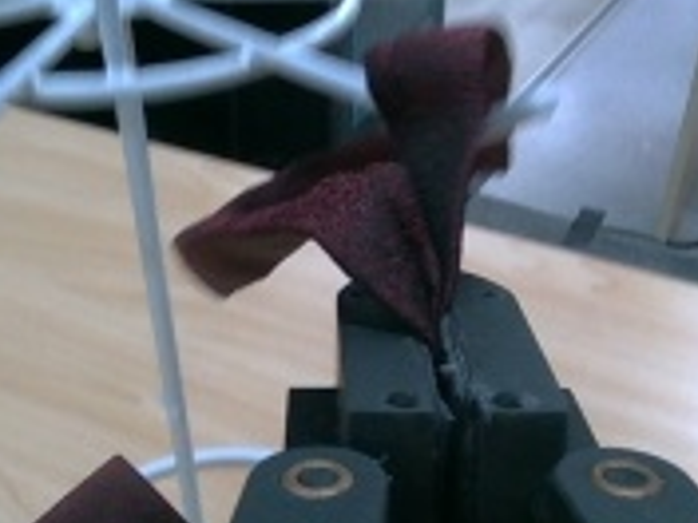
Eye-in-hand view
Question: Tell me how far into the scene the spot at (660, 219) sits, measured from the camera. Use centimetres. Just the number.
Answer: 158.1

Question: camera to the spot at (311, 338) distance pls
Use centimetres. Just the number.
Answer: 38.5

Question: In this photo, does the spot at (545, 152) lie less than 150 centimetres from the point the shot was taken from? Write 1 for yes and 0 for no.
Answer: 0

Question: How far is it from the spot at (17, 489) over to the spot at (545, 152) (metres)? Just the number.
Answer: 1.665

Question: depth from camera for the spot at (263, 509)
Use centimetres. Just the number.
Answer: 6.8

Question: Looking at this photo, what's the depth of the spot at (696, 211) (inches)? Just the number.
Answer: 64.9

